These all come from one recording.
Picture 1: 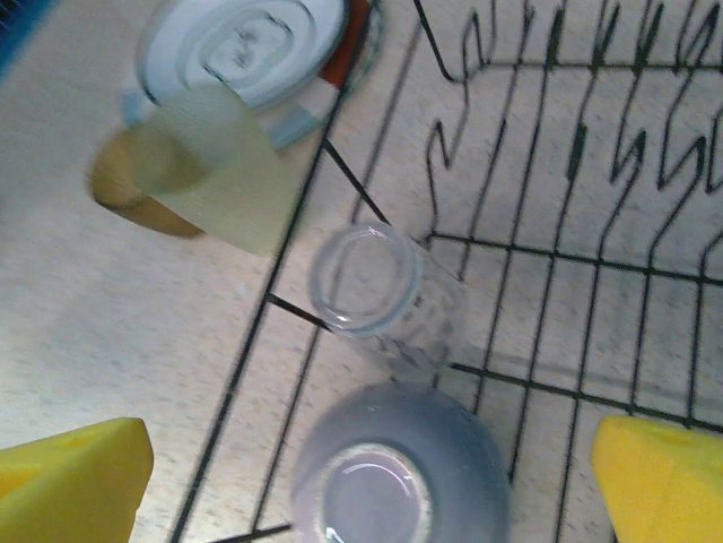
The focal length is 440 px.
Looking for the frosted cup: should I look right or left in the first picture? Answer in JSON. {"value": "left"}
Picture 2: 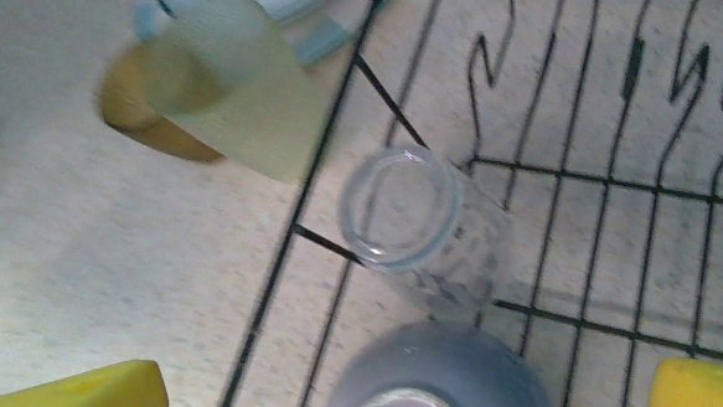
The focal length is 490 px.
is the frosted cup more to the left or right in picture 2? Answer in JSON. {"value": "left"}
